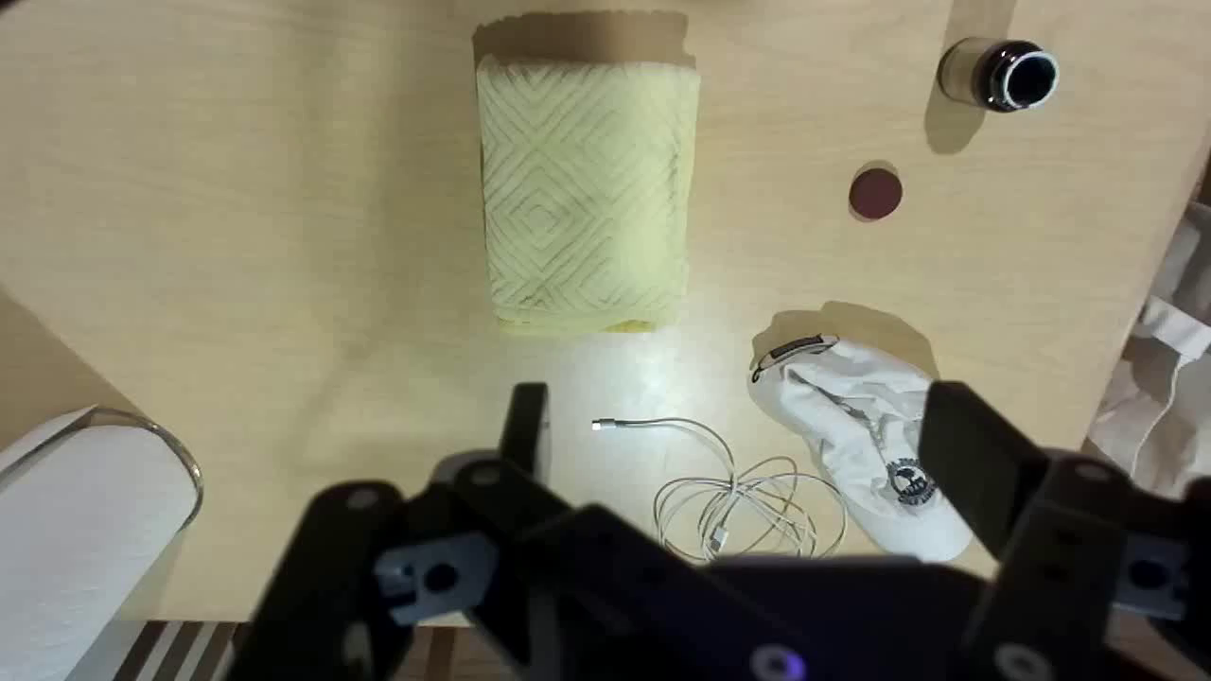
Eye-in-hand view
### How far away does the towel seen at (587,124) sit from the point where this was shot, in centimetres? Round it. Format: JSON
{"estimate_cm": 52}

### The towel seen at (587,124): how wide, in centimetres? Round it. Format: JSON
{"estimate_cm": 16}

